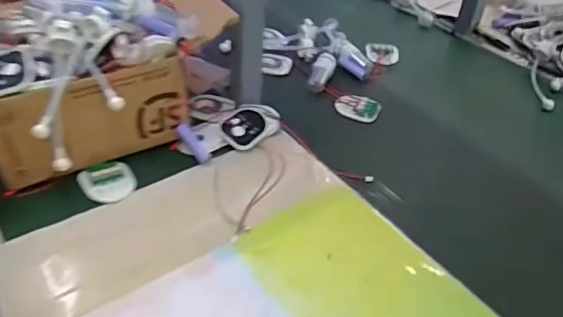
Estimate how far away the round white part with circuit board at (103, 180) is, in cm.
54.4
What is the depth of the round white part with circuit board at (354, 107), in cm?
69.7
